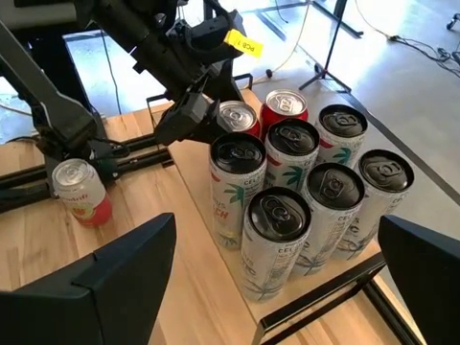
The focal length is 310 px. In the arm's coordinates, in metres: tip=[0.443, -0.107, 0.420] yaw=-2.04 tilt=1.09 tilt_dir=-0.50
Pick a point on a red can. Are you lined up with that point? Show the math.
Red can: pixel (285, 105)
Where the gripper would land if lowered straight down: below the picture
Offset right in the picture ≈ 0.036 m
Offset up in the picture ≈ 0.278 m
Picture right, in the arm's axes = (cos(yaw), sin(yaw)) = (cos(-2.04), sin(-2.04)) = (-0.452, -0.892)
Picture up, in the arm's axes = (-sin(yaw), cos(yaw)) = (0.892, -0.452)
Move = offset right · picture right + offset up · picture up = 0.036 · (-0.452, -0.892) + 0.278 · (0.892, -0.452) = (0.232, -0.158) m
Goal = tip + move = (0.443, -0.107) + (0.232, -0.158) = (0.675, -0.265) m
Distance to move = √(0.232² + (-0.158)²) = 0.281 m
Lined up (within 0.02 m)? 0.281 ≥ 0.02, so no
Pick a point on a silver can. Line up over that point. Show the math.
Silver can: pixel (385, 171)
Where the gripper would land if lowered straight down: below the picture
Offset right in the picture ≈ 0.124 m
Offset up in the picture ≈ 0.143 m
Picture right, in the arm's axes = (cos(yaw), sin(yaw)) = (cos(-2.04), sin(-2.04)) = (-0.452, -0.892)
Picture up, in the arm's axes = (-sin(yaw), cos(yaw)) = (0.892, -0.452)
Move = offset right · picture right + offset up · picture up = 0.124 · (-0.452, -0.892) + 0.143 · (0.892, -0.452) = (0.072, -0.175) m
Goal = tip + move = (0.443, -0.107) + (0.072, -0.175) = (0.515, -0.282) m
Distance to move = √(0.072² + (-0.175)²) = 0.189 m
Lined up before moving (within 0.02 m)? 0.189 ≥ 0.02, so no
